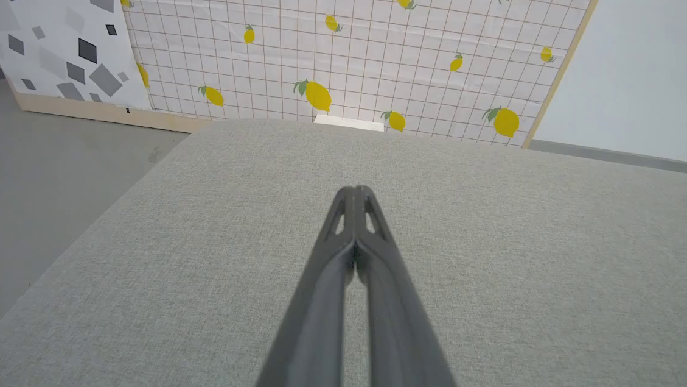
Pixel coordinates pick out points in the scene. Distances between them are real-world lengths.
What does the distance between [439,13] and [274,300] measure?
776 mm

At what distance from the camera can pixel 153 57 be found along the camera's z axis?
840 mm

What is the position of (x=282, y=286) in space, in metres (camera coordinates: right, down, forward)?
(-0.043, 0.065, 0.214)

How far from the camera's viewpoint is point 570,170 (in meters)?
0.381

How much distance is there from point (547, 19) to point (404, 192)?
72.2 centimetres

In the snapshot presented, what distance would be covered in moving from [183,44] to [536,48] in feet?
3.134

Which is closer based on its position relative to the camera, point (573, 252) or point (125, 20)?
point (573, 252)

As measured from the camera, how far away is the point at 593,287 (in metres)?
0.233

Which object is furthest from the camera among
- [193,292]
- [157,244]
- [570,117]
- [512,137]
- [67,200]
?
[570,117]

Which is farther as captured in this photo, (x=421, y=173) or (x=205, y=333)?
(x=421, y=173)

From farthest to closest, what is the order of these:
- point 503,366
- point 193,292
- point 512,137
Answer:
point 512,137 → point 193,292 → point 503,366

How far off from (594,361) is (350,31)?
78.7 cm

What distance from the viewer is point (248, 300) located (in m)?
0.206

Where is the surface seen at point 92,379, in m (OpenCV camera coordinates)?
(-0.143, 0.106, 0.167)

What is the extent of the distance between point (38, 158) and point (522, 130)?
1435 mm

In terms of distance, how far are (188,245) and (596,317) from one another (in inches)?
12.21

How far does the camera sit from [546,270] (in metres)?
0.242

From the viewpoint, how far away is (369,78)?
2.705ft

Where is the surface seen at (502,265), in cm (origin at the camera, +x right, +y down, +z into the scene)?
(12.8, 5.8, 24.2)

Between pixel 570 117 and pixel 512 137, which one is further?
pixel 570 117

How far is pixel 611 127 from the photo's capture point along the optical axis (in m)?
1.006

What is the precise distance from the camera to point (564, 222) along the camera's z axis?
0.292m

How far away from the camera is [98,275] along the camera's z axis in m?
0.221
